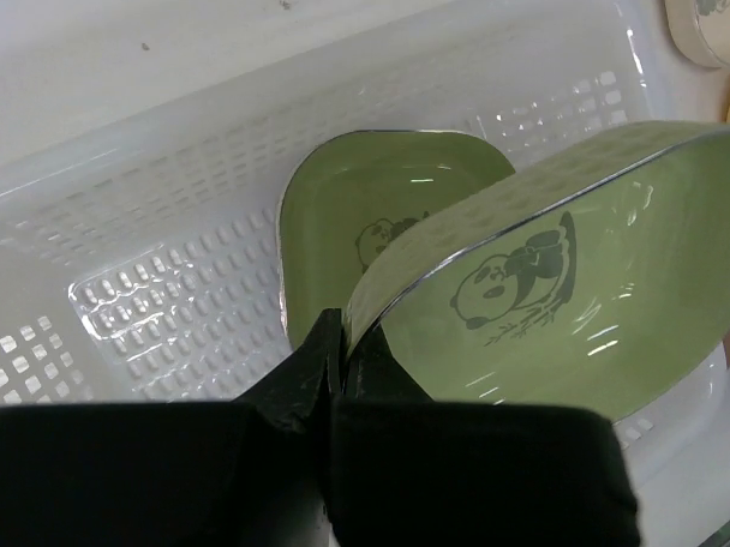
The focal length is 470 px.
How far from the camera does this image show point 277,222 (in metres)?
0.261

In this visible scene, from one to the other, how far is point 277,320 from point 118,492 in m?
0.254

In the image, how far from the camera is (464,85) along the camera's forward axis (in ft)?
0.897

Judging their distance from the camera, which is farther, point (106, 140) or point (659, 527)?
point (659, 527)

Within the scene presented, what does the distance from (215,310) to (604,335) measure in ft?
0.653

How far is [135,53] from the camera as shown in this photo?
9.49 inches

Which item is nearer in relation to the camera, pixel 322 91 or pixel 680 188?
pixel 680 188

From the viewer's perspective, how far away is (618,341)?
7.38 inches

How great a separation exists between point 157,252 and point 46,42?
0.113 metres

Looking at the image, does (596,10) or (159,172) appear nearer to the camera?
(159,172)

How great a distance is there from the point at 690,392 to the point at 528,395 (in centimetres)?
15.6

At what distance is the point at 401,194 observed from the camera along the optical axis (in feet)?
0.911

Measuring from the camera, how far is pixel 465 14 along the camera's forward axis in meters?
0.191

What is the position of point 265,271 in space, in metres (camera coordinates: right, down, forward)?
(-0.058, -0.001, 0.276)

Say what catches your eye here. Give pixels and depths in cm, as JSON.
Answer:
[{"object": "bin", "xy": [144, 221], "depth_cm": 24.3}]

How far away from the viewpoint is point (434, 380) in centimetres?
16.8

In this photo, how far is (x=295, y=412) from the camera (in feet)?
0.240

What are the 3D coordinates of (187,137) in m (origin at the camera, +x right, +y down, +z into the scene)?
(-0.064, -0.050, 0.172)
